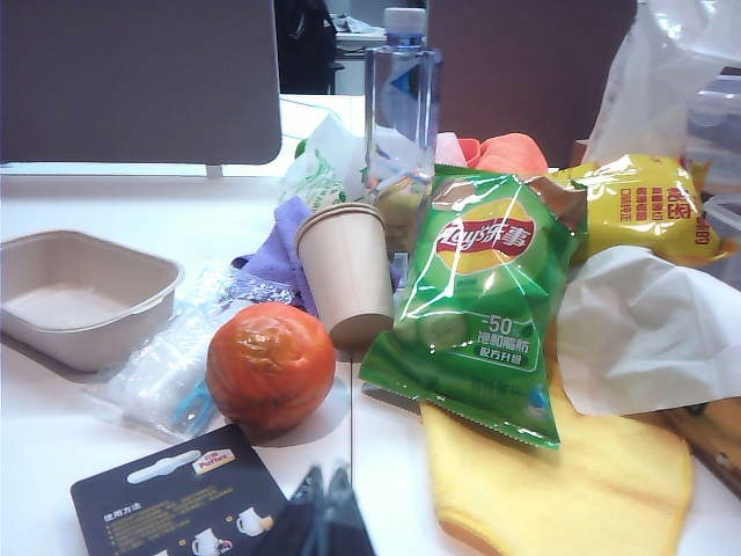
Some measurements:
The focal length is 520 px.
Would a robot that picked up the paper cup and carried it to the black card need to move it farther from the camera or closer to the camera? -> closer
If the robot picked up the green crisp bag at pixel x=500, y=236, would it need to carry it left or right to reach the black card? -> left
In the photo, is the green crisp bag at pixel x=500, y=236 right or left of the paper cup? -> right
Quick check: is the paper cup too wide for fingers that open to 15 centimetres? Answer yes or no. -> no
